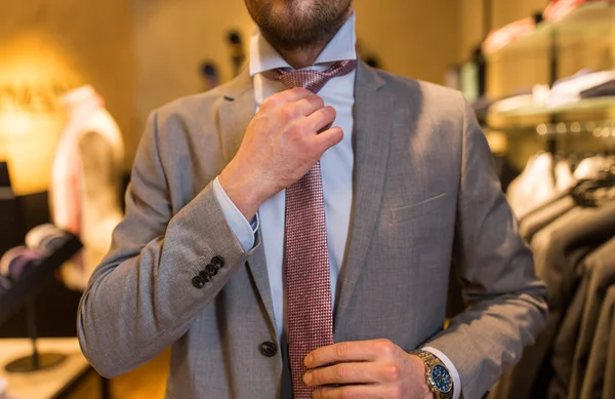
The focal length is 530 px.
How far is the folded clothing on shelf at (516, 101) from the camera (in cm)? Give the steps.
Opposite edges: (489, 106), (549, 99)
Real size ≈ 25.2 cm
Size in the image = √((549 − 489)² + (106 − 99)²) = 60 px
Distance = focal length × real size ÷ size in the image = 530 × 25.2 ÷ 60 = 222.6 cm
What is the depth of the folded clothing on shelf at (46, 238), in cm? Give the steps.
Opposite edges: (25, 238), (67, 238)
Real size ≈ 12.2 cm
Size in the image = 67 − 25 = 42 px
Distance = focal length × real size ÷ size in the image = 530 × 12.2 ÷ 42 = 154.0 cm
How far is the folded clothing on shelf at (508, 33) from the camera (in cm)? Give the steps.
Opposite edges: (481, 47), (534, 20)
Real size ≈ 24.7 cm
Size in the image = √((534 − 481)² + (47 − 20)²) = 59 px
Distance = focal length × real size ÷ size in the image = 530 × 24.7 ÷ 59 = 221.9 cm
